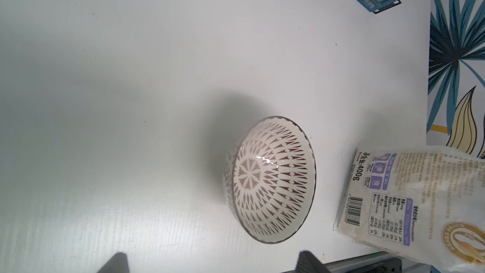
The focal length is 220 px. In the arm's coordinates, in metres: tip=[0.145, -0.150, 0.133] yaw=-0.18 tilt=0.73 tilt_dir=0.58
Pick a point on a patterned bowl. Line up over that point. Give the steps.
Patterned bowl: pixel (270, 161)
Spot straight below the gripper: (136, 195)
Gap right in the image: about 0.149 m
Gap up in the image: about 0.022 m
Image right, in the arm's axes = (cos(yaw), sin(yaw)) = (cos(-0.18), sin(-0.18)) = (0.984, -0.179)
Image up, in the arm's axes = (-sin(yaw), cos(yaw)) = (0.179, 0.984)
Move = gap right * image right + gap up * image up = 0.149 * (0.984, -0.179) + 0.022 * (0.179, 0.984) = (0.151, -0.005) m
Goal = tip + move = (0.145, -0.150) + (0.151, -0.005) = (0.296, -0.155) m
Distance to move = sqrt(0.151^2 + (-0.005)^2) = 0.151 m
Lined up to begin with (within 0.02 m)? 0.151 >= 0.02, so no
